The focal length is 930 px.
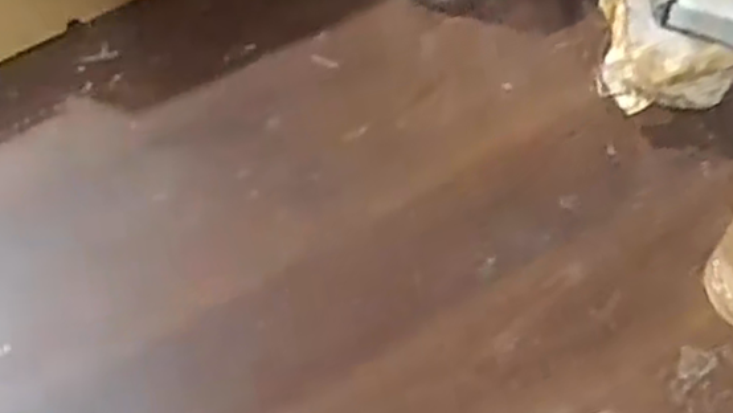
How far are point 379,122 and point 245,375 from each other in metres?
0.183

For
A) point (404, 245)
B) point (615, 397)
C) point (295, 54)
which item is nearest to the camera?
point (615, 397)

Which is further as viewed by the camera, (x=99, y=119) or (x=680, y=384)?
(x=99, y=119)

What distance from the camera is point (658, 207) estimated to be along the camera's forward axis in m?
0.568

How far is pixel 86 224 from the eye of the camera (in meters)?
0.560

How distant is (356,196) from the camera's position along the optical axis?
1.889 feet

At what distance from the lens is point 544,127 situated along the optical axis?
0.597 meters

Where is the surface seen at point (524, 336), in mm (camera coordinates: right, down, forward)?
(88, 73, 520)

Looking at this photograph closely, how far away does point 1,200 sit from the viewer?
1.862 ft

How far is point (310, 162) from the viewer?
1.934ft

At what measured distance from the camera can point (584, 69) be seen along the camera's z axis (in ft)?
2.032

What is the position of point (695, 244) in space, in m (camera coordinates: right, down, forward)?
(0.199, 0.023, 0.553)

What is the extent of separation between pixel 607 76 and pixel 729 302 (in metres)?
0.157

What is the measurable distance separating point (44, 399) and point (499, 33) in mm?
366

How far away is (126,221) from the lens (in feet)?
1.849

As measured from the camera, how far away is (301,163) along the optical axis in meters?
0.589

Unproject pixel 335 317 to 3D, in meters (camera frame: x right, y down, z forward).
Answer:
(-0.017, 0.063, 0.537)

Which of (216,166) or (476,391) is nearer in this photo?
(476,391)

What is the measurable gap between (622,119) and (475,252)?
0.142 meters

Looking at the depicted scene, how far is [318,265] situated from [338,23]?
0.190 m

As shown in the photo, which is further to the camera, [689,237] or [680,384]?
[689,237]

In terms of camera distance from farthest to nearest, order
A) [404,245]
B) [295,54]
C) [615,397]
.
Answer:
[295,54] → [404,245] → [615,397]

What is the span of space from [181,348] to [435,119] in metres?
0.212
